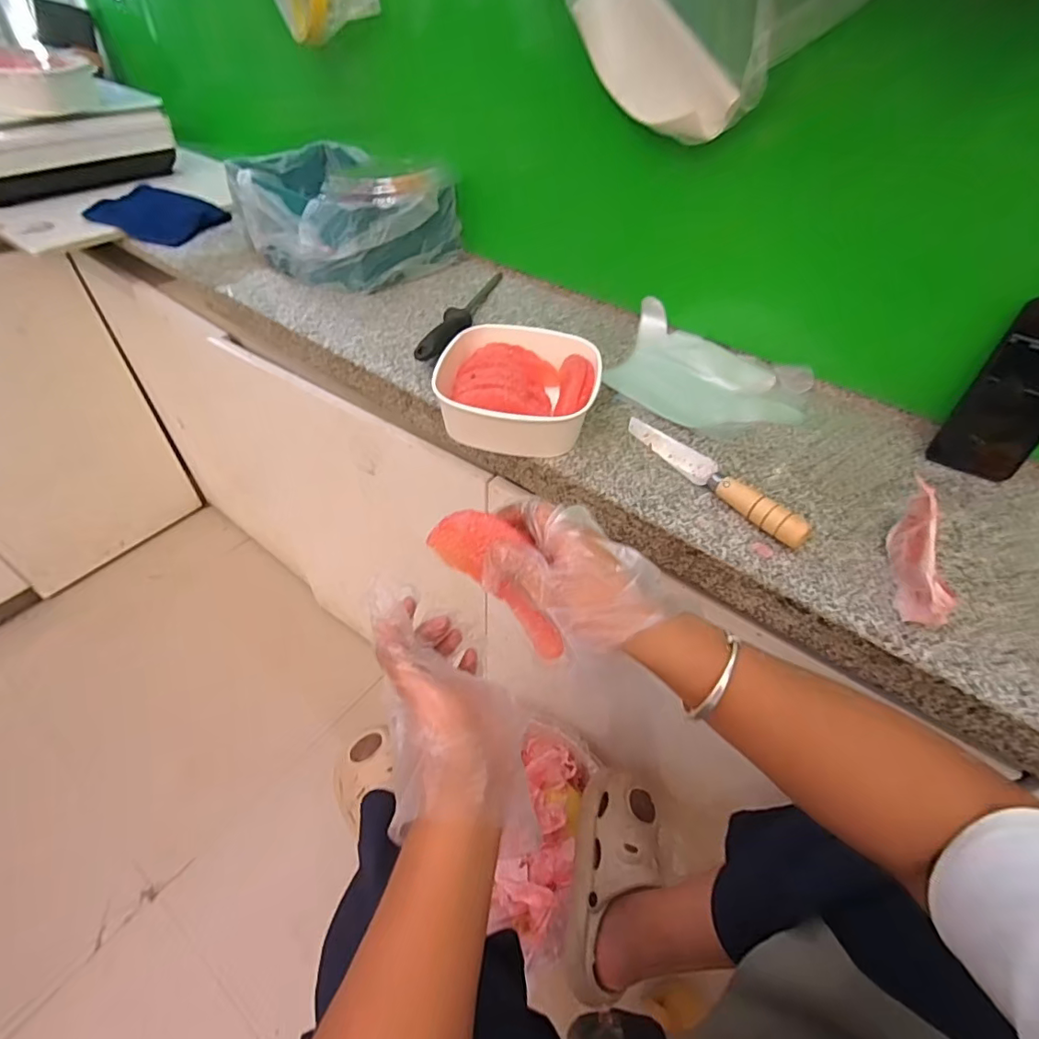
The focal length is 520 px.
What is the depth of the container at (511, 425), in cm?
55.4
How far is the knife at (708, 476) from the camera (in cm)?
49.7
